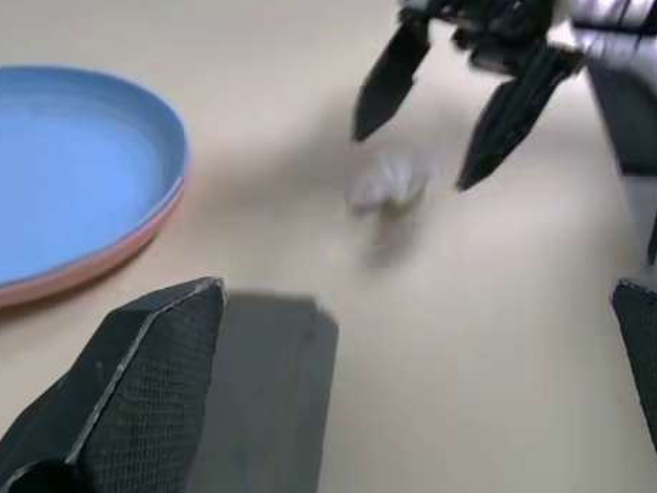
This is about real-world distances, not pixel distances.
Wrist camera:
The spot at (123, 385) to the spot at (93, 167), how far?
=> 12 in.
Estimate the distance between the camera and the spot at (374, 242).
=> 12 in.
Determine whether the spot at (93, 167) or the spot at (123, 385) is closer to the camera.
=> The spot at (123, 385).
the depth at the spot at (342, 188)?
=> 13 in.
